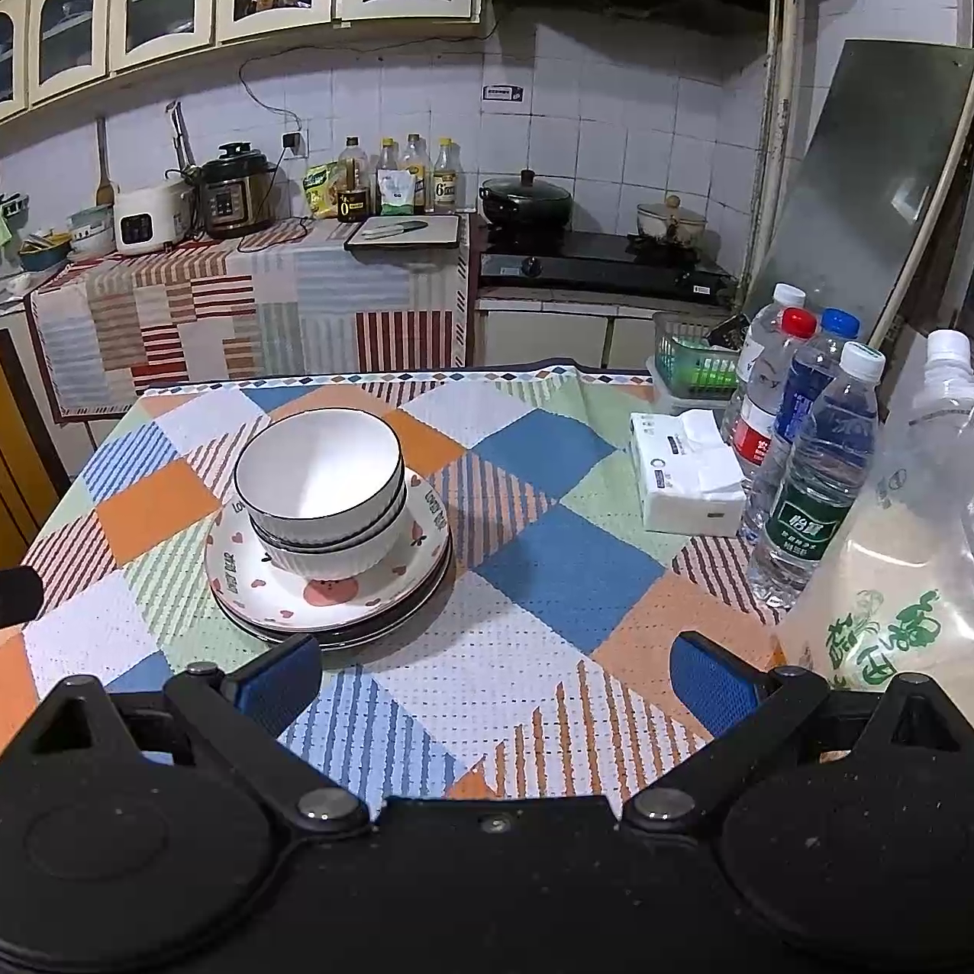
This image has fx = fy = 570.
- Moving the green basket at 695,369 away from the photo's centre by pushing: which side is the pusher on, right or left?
- Left
- Would tapping the white bowl at 317,475 from the right move it closer to the middle of the image?
- No
